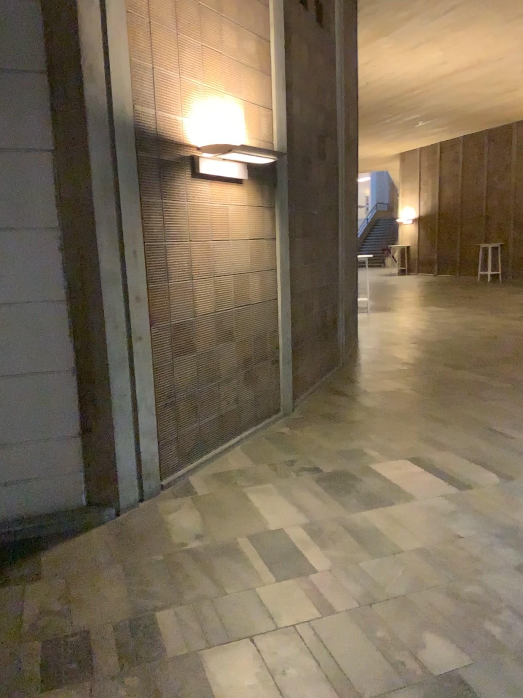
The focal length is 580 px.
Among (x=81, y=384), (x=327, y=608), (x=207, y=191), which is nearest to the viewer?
(x=327, y=608)

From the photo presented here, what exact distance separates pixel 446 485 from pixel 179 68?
3.09 meters

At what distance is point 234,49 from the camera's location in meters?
4.09

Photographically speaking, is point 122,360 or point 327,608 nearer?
point 327,608

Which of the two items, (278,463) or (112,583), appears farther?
(278,463)

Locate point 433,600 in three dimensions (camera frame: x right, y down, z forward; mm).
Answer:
(744, 1112, 2490)

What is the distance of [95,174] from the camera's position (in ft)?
10.2

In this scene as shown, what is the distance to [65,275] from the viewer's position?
3.22m

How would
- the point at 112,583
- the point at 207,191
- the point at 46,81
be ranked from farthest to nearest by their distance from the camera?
the point at 207,191 > the point at 46,81 > the point at 112,583

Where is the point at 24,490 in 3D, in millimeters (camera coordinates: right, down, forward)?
(-1359, 860, 3332)

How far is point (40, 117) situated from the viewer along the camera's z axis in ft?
10.0

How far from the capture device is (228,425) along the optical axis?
14.5ft

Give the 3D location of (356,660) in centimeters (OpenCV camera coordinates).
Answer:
(36, 118, 214)

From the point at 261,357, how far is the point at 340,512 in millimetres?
1764

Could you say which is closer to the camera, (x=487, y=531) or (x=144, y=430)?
(x=487, y=531)

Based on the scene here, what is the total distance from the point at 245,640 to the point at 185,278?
2.26 m

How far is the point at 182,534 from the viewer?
310 centimetres

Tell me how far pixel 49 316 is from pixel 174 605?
1.69m

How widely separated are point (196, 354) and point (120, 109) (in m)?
1.62

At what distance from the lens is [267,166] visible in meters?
4.64

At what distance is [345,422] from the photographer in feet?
16.0

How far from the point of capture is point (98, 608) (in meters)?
2.49

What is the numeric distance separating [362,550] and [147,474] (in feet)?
4.65
